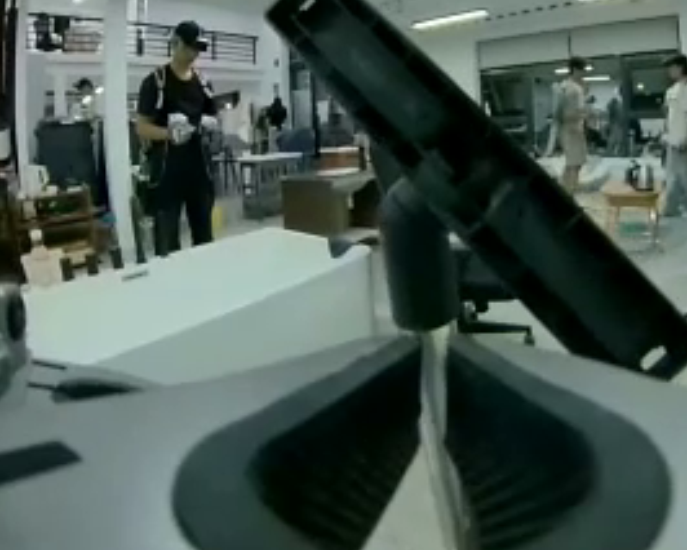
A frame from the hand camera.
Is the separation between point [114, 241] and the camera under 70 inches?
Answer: Nope
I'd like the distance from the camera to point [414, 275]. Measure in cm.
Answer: 20.2 centimeters
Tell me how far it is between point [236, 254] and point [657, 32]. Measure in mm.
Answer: 4870 millimeters
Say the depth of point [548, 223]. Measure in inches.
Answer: 6.0 inches
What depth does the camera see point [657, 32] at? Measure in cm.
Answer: 292.1 centimeters
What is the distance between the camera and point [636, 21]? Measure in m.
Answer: 3.017 meters
